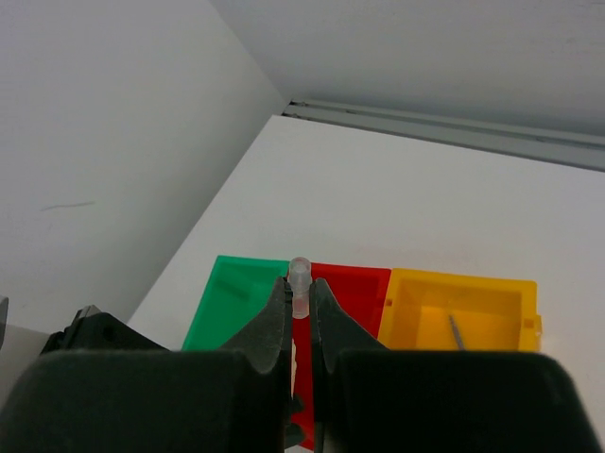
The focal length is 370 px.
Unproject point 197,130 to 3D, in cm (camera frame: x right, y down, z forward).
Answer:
(-22.1, -19.9, 74.4)

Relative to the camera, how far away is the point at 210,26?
69.5 cm

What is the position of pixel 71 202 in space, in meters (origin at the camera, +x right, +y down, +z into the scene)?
(-0.404, -0.046, 0.630)

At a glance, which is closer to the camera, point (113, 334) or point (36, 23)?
point (113, 334)

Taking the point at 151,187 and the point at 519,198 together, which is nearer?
the point at 519,198

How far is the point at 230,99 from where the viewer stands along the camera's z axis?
772mm

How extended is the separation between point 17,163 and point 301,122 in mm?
457

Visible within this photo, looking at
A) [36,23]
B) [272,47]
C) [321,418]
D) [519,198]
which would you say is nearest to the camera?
[321,418]

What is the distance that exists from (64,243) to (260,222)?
1.157ft

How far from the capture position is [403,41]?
48.5 centimetres

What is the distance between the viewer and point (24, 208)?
586 millimetres

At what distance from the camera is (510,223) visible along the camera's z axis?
393mm

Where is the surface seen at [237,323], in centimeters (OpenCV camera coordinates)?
(-9.4, 12.7, 50.4)

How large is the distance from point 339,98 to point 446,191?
0.333 m

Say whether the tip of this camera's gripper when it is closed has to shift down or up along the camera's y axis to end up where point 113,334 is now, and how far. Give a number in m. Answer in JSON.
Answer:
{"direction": "down", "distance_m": 0.027}

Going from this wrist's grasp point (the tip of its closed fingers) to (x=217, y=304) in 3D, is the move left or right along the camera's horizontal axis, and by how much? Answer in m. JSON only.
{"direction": "left", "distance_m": 0.112}

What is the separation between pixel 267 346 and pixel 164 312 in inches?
23.22

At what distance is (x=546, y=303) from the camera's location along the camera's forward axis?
34.1cm

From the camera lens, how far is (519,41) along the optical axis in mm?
387

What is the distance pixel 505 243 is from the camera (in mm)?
386

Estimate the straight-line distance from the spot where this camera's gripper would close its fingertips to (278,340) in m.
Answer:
0.065

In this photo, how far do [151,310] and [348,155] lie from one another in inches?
16.48

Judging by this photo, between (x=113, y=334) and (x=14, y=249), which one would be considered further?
(x=14, y=249)

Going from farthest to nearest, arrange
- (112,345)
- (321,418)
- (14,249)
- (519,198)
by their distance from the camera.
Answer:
(14,249)
(519,198)
(112,345)
(321,418)

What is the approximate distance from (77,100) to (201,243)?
0.991ft

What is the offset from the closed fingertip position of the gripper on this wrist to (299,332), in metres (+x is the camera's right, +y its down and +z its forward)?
(-0.007, 0.095, 0.278)

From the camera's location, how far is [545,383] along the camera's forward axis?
1.28 inches
